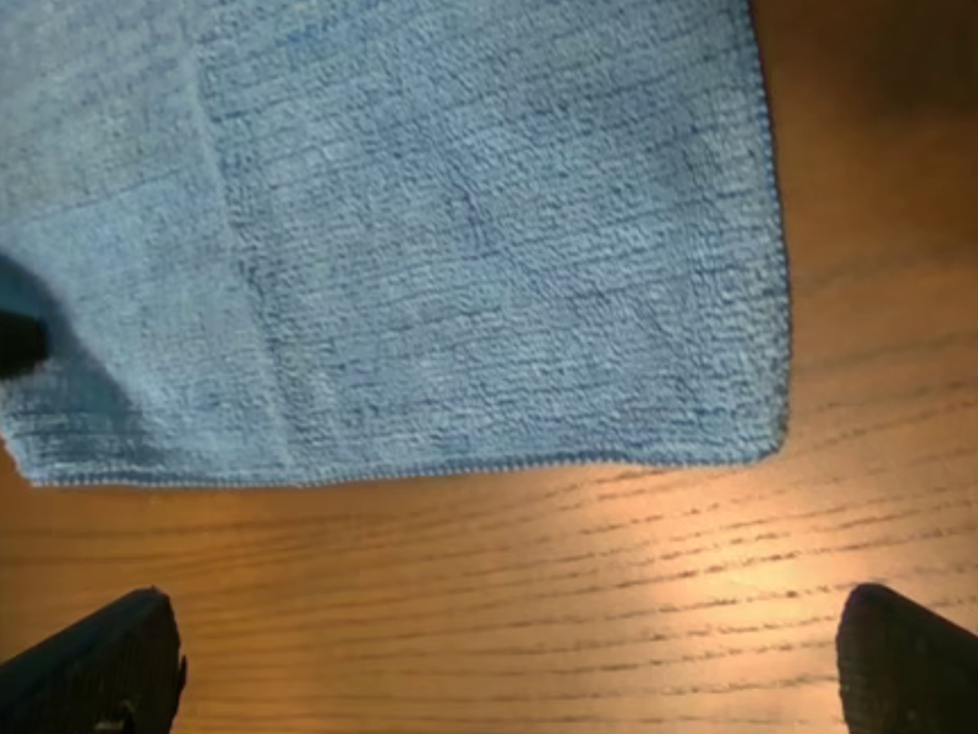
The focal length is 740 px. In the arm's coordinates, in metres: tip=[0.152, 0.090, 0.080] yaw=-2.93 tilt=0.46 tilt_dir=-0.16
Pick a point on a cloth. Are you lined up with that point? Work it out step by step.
Cloth: at (361, 198)
Spot straight below the gripper: (664, 427)
Gap right in the picture ≈ -0.085 m
Gap up in the picture ≈ 0.053 m
Picture right, in the arm's axes = (cos(yaw), sin(yaw)) = (cos(-2.93), sin(-2.93)) = (-0.978, -0.210)
Picture up, in the arm's axes = (-sin(yaw), cos(yaw)) = (0.210, -0.978)
Move = gap right × picture right + gap up × picture up = -0.085 × (-0.978, -0.210) + 0.053 × (0.210, -0.978) = (0.094, -0.034) m
New position = tip + move = (0.152, 0.090) + (0.094, -0.034) = (0.246, 0.056) m
Length of the move = √(0.094² + (-0.034)²) = 0.100 m
Lined up (within 0.02 m)? 0.100 ≥ 0.02, so no
